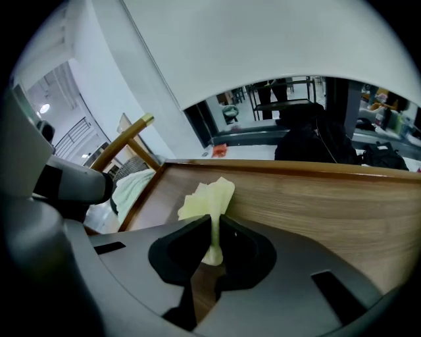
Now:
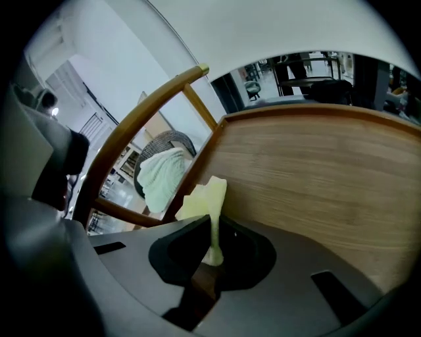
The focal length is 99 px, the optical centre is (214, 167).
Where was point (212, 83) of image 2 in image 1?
[184, 111]
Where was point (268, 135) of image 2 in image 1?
[180, 188]
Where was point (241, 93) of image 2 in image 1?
[216, 118]
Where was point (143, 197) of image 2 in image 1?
[116, 215]
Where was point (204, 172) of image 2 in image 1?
[140, 210]
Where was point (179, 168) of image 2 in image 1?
hidden
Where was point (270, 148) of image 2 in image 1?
[175, 201]
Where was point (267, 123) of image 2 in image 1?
[186, 175]
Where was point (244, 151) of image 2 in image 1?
[162, 199]
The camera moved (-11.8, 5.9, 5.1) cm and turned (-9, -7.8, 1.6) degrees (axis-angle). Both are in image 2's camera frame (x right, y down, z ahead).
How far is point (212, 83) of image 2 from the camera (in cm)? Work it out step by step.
Same point in image 1: (184, 111)
Lens distortion: too large to triangulate
Estimated depth ~ 50.7 cm
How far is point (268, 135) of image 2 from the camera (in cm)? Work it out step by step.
Same point in image 1: (180, 188)
Lens distortion: too large to triangulate
Estimated depth ~ 13.5 cm
